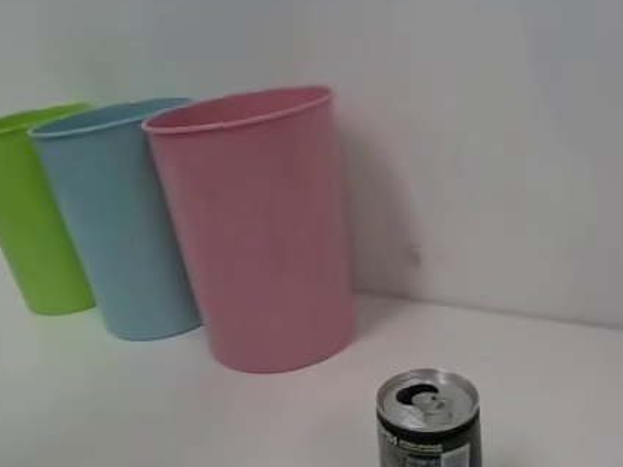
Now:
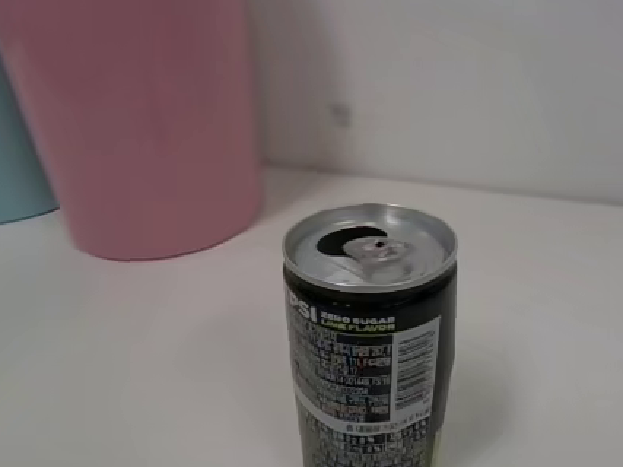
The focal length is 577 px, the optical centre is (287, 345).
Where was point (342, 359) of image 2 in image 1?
[411, 466]
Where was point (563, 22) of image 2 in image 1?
[581, 202]
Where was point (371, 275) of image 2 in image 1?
[428, 419]
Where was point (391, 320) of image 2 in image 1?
[440, 446]
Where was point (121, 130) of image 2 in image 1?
[258, 287]
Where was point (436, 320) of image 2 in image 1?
[467, 445]
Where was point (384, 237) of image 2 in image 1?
[436, 392]
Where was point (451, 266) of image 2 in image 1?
[476, 412]
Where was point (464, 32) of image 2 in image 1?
[507, 206]
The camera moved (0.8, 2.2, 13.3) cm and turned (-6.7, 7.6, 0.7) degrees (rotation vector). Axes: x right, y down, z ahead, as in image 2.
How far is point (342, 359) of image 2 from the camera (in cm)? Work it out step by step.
Same point in image 1: (411, 466)
Lens distortion: small
With the camera's turn undone = (411, 466) rotated by (6.7, -7.6, -0.7) degrees = (332, 394)
Parallax in y = 394 - 359 = 35 px
Pixels from centre = 394 - 345 = 49 px
Depth = (focal length * move down - pixels from centre * move ahead) / parallax = (577 * 2.2 - 49 * 13.3) / 35 = (1269.4 - 651.7) / 35 = 617.7 / 35 = 17.6 cm
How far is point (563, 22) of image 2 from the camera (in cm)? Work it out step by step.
Same point in image 1: (581, 202)
Lens distortion: too large to triangulate
Depth ≈ 34.7 cm
